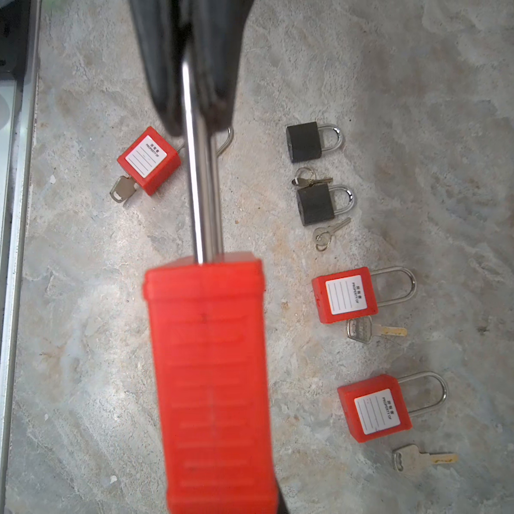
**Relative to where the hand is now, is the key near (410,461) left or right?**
Right.

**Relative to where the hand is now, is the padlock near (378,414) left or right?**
Right.

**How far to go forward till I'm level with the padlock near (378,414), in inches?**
3.9 in.

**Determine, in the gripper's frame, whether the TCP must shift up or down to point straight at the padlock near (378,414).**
Down.

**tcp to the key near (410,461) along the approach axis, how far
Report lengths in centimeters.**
9.1 cm.

